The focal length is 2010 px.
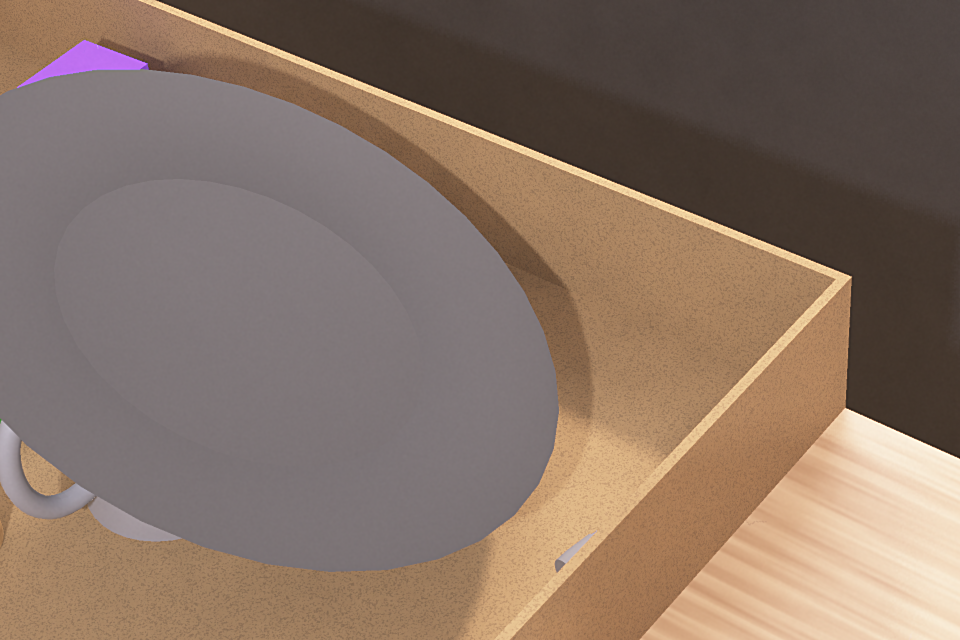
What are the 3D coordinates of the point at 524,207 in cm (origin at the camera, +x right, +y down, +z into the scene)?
(2.1, -5.2, 93.5)

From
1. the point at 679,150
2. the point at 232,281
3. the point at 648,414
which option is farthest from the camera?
the point at 679,150

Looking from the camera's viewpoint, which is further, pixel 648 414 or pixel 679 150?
pixel 679 150

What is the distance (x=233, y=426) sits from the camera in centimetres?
75.4

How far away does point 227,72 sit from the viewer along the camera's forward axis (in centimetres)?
102.7

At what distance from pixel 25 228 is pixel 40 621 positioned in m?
0.17

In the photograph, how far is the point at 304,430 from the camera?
2.522ft

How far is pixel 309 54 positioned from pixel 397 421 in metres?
0.81

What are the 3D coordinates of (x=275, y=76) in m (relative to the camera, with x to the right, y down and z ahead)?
(-0.102, -0.121, 1.002)

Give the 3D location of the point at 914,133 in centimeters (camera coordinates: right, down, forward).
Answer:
(26.0, -11.2, 120.7)

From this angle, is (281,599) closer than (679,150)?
Yes

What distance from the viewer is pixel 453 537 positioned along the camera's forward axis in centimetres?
74.8

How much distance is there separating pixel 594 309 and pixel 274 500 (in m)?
0.26

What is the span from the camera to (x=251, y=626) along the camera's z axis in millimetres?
811

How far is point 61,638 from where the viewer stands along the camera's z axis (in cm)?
81.4

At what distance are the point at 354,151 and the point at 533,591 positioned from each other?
21.5 cm

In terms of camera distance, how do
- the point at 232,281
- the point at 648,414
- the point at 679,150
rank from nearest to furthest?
the point at 232,281 < the point at 648,414 < the point at 679,150

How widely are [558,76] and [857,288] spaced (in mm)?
252

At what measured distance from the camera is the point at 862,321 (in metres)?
1.33

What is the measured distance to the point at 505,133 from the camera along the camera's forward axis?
145.8cm

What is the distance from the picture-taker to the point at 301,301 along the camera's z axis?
0.82 metres

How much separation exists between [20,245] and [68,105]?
0.287 ft
